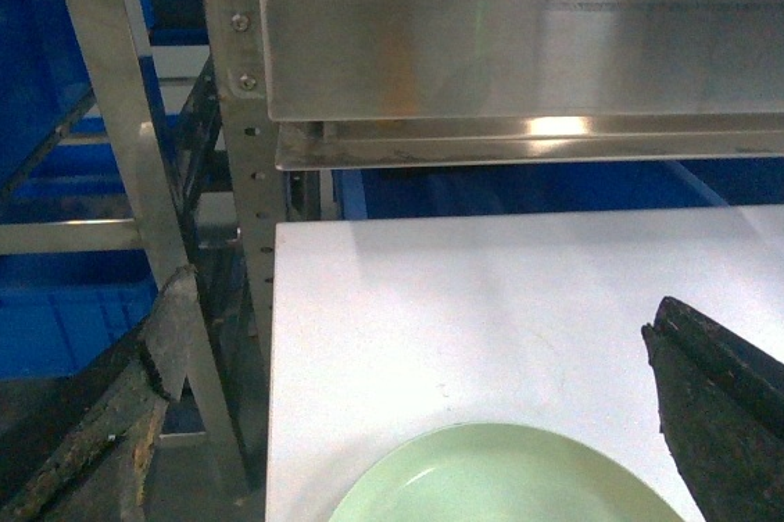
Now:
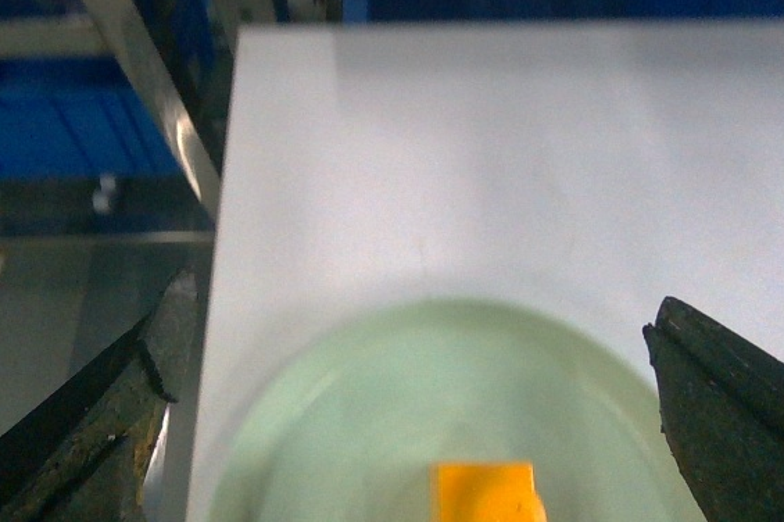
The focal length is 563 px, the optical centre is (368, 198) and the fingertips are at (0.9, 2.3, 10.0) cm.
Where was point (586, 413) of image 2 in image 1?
[602, 520]
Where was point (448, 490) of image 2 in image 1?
out of view
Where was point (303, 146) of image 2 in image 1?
[337, 312]
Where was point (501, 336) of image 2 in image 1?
[520, 456]
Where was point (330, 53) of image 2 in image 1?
[351, 240]
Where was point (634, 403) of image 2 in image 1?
[639, 507]
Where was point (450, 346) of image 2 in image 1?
[479, 467]
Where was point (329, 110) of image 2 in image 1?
[355, 284]
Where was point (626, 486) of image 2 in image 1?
out of view
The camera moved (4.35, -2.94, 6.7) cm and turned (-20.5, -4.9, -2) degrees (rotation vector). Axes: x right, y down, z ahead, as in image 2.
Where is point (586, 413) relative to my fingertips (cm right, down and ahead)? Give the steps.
Same point in image 1: (602, 520)
Lens distortion: small
Corrected for the turn = (602, 520) rotated by (20.5, 4.9, 2) degrees = (620, 304)
Disparity in y = 304 − 413 = -109 px
Pixels from centre = 304 − 198 = 106 px
Depth = (focal length × move down − pixels from centre × move ahead) ÷ disparity = (563 × (-2.94) − 106 × 6.7) ÷ (-109) = (-1655.22 − 710.2) ÷ (-109) = -2365.42 ÷ (-109) = 21.7 cm
Right of the camera = (x − centre x) × depth ÷ focal length = (586 − 368) × 21.7 ÷ 563 = 8.4 cm
Down from the camera = (y − centre y) × depth ÷ focal length = (413 − 198) × 21.7 ÷ 563 = 8.3 cm
Offset = (right, down, depth) − fingertips = (8.4, 8.3, 21.7) − (0.9, 2.3, 10.0) = (7.5, 6.0, 11.7) cm
If I closed now, would that point be between the fingertips? no
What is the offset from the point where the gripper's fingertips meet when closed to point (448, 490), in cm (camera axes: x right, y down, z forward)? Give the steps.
Same point in image 1: out of view, so can't triangulate
Depth ≈ 17.7 cm
Right of the camera = (x − centre x) × depth ÷ focal length = (448 − 368) × 17.7 ÷ 563 = 2.5 cm
Down from the camera = (y − centre y) × depth ÷ focal length = (490 − 198) × 17.7 ÷ 563 = 9.2 cm
Offset = (right, down, depth) − fingertips = (2.5, 9.2, 17.7) − (0.9, 2.3, 10.0) = (1.6, 6.9, 7.7) cm
If I closed now, would that point be between the fingertips? no
